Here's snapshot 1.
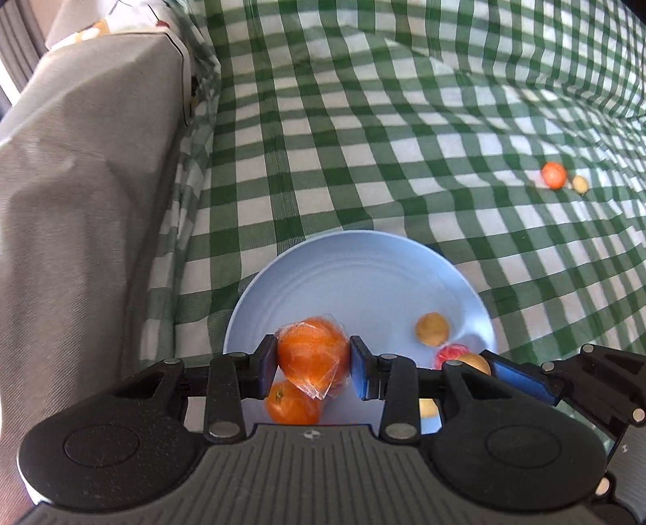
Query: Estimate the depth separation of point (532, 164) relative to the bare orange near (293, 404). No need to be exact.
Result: 15cm
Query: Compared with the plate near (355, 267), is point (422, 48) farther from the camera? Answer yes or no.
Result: yes
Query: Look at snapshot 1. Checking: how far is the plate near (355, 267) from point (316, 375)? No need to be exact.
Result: 12cm
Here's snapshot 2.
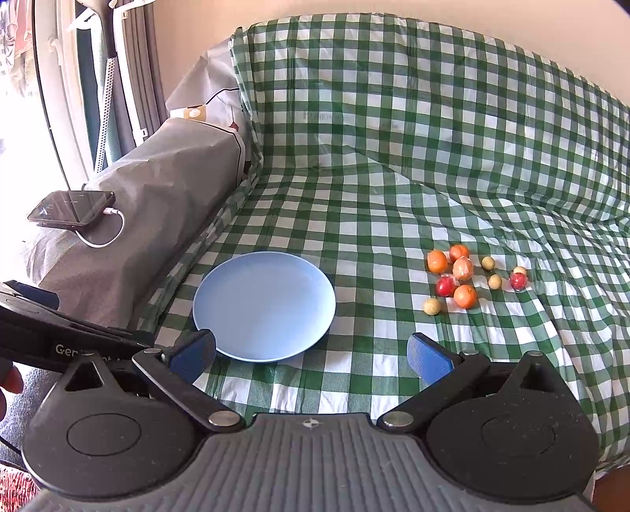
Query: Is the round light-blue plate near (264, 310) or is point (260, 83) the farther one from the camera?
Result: point (260, 83)
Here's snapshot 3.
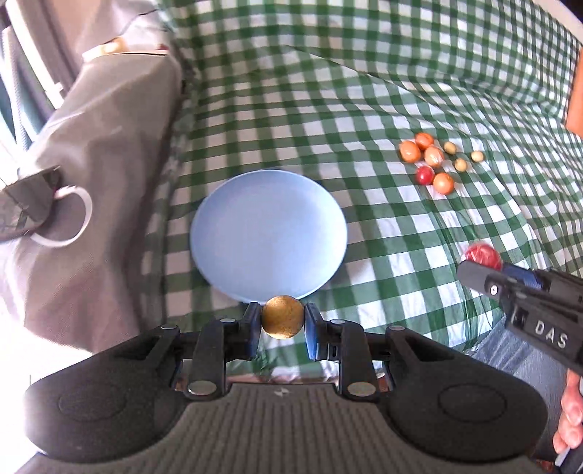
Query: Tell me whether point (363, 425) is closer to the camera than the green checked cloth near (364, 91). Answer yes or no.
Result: yes
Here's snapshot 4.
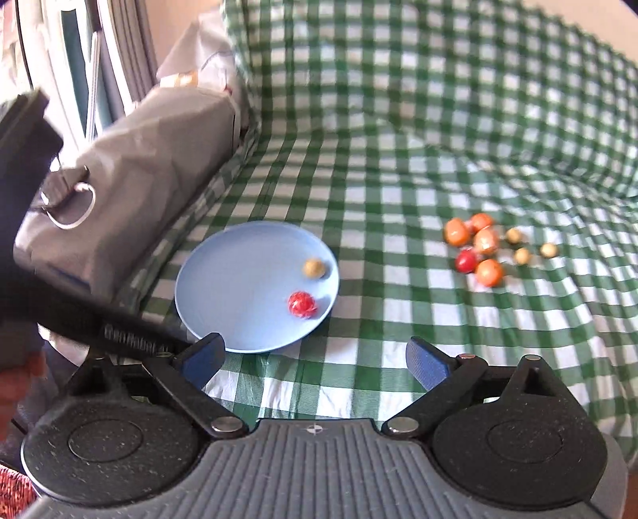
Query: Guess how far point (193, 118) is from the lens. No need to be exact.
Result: 43cm
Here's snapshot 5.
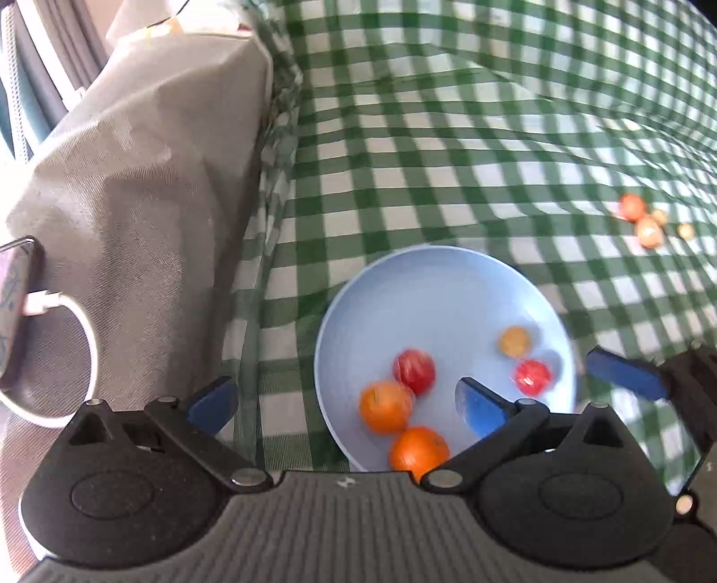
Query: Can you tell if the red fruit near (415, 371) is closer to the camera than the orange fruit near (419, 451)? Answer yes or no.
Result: no
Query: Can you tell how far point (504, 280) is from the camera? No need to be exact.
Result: 26cm
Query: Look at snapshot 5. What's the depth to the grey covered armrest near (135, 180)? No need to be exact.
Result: 17cm
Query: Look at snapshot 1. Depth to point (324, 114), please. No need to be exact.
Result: 35cm
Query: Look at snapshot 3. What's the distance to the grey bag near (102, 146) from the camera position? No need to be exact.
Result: 27cm
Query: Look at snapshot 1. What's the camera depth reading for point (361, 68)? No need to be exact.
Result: 38cm
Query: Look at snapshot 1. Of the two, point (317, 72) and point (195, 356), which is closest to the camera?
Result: point (195, 356)
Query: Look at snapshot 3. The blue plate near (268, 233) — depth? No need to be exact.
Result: 36cm
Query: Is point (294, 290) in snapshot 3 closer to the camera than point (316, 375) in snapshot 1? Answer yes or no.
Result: no
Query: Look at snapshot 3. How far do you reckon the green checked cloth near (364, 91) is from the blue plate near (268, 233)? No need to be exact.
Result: 41cm
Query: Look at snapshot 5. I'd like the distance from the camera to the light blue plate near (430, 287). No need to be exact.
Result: 27cm
